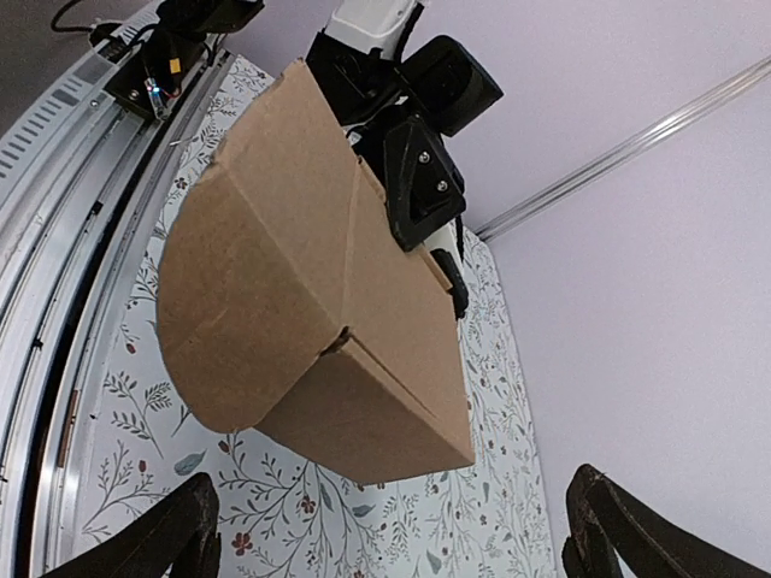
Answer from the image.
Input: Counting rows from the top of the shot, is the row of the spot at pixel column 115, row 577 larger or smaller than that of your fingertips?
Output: larger
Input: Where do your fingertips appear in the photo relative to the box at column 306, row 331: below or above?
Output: below
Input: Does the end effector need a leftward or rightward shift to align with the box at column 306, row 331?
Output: left
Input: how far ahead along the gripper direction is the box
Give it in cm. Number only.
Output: 2.2
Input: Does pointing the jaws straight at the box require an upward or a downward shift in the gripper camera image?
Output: up
